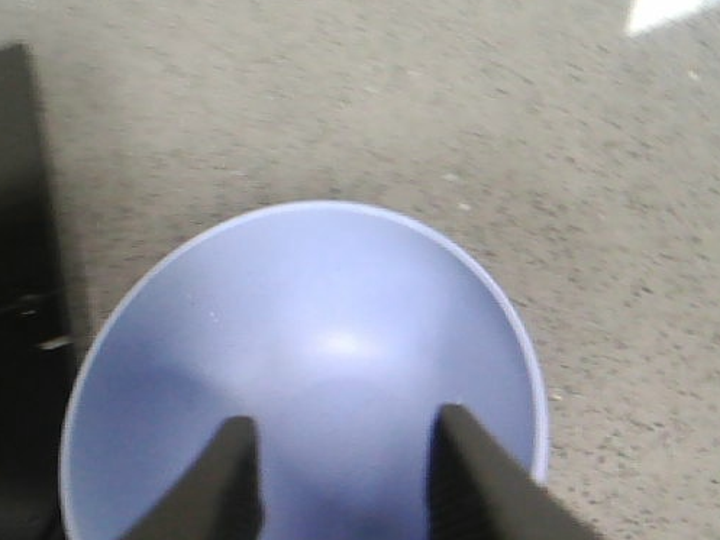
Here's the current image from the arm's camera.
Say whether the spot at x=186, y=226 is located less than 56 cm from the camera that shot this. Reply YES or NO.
YES.
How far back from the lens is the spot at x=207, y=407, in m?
Seen from the camera, the spot at x=207, y=407 lies at a depth of 0.281 m.
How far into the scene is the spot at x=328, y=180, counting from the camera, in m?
The camera is separated from the spot at x=328, y=180 by 0.335 m.
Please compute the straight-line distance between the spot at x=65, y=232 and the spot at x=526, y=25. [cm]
The vector from the spot at x=65, y=232 to the spot at x=526, y=25 has a length of 24.9 cm.
